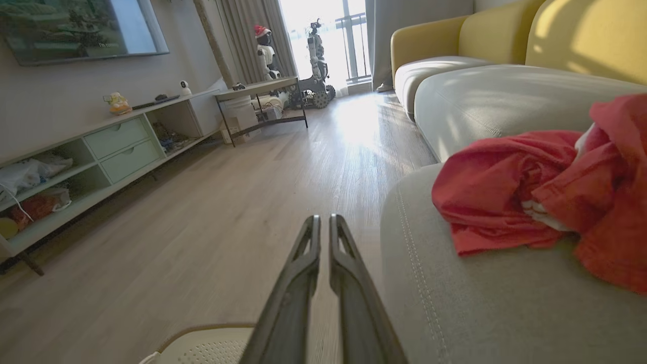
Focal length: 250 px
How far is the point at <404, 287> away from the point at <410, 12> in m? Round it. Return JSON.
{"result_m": 3.6}
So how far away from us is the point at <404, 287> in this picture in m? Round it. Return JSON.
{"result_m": 0.3}
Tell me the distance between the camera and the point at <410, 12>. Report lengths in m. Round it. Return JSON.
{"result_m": 3.0}
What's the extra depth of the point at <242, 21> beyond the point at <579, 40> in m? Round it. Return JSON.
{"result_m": 2.3}
